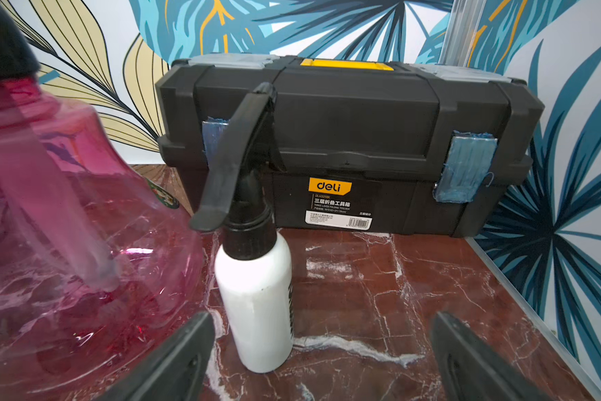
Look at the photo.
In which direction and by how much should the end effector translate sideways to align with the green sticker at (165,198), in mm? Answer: Just about 124 mm left.
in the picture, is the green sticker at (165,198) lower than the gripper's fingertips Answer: No.
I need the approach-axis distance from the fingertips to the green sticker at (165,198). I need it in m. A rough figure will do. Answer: Around 0.10 m to go.
